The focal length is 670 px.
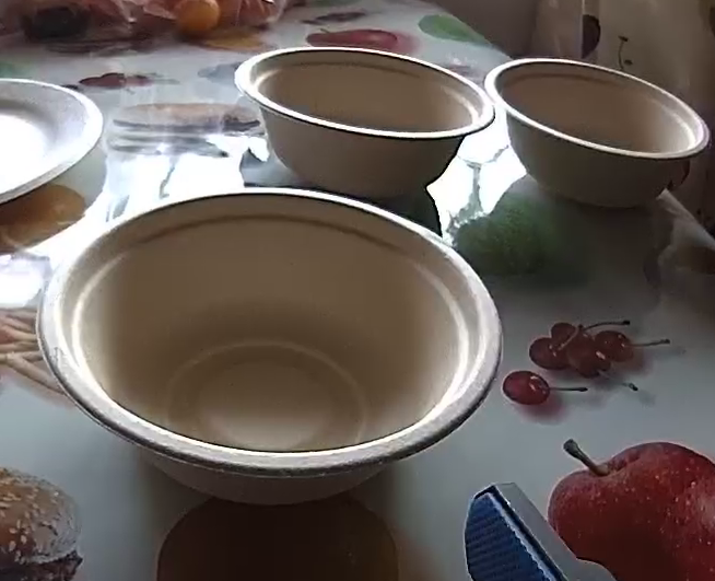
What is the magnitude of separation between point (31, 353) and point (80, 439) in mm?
46

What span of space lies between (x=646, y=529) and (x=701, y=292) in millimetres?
151

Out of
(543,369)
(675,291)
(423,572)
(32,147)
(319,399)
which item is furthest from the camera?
(32,147)

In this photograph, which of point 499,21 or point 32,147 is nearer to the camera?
point 32,147

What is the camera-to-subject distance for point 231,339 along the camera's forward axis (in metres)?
0.236

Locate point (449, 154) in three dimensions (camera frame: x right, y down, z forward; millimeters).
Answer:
(44, -62, 307)

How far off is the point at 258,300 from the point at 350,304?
0.033 metres

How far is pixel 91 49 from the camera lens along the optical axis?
50.0cm

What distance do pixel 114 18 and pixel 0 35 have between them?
0.110 metres

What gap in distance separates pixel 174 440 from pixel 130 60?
0.427 meters

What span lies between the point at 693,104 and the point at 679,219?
1.007 ft

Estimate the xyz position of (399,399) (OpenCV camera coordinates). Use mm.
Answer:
(14, 35, 217)

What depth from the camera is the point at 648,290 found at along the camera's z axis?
11.79 inches

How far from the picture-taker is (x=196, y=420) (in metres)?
0.207

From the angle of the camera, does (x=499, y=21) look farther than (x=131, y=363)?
Yes

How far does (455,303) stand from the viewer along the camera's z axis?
21.0cm

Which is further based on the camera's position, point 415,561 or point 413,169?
point 413,169

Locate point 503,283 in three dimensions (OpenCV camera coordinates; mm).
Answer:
(65, -3, 293)

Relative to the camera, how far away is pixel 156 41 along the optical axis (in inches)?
20.95

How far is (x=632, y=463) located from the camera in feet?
0.709

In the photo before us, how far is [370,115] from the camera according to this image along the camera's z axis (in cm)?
38.2

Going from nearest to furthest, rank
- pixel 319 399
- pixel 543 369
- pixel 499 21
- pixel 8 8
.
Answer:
pixel 319 399 < pixel 543 369 < pixel 8 8 < pixel 499 21

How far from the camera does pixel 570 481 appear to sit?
20.8 centimetres
